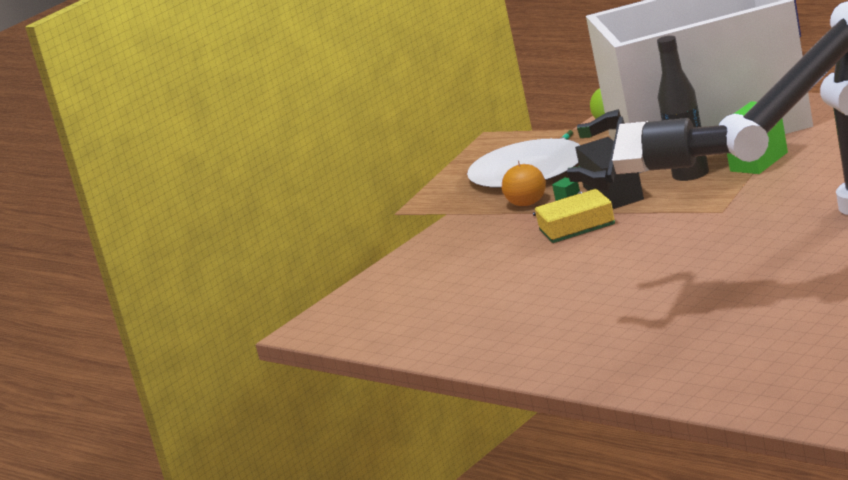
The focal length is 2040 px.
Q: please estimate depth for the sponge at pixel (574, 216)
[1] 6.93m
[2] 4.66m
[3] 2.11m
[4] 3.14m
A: [4]
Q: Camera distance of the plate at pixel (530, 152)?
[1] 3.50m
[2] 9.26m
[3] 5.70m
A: [1]
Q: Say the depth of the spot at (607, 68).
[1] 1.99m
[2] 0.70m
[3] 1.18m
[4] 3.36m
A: [4]
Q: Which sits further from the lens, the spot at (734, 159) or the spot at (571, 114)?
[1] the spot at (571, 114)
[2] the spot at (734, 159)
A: [1]
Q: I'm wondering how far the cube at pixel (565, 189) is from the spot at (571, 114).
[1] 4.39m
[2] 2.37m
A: [2]
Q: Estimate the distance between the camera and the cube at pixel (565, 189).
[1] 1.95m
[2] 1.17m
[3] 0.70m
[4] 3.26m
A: [4]
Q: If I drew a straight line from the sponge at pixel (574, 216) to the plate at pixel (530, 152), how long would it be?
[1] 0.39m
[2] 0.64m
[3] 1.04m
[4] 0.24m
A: [1]
